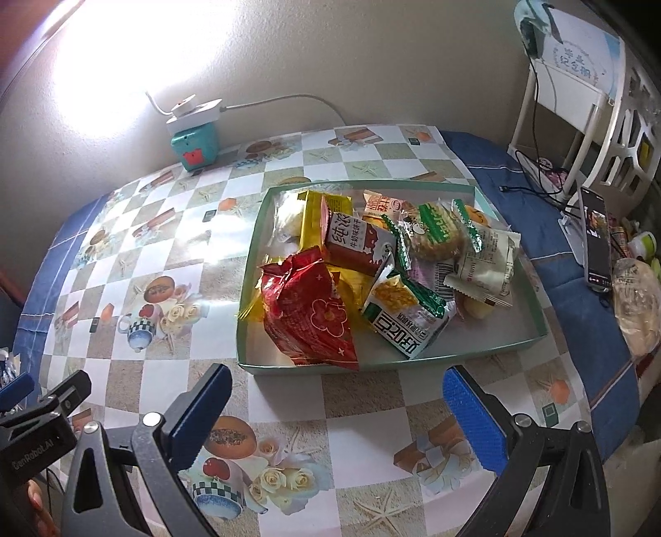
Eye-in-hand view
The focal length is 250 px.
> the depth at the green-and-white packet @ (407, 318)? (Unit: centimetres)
19 centimetres
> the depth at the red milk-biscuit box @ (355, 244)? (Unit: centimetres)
20 centimetres
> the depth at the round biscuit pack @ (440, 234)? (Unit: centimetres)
19 centimetres
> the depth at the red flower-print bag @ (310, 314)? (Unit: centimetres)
16 centimetres
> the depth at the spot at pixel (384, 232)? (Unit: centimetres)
21 centimetres
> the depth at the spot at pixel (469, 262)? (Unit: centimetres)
19 centimetres
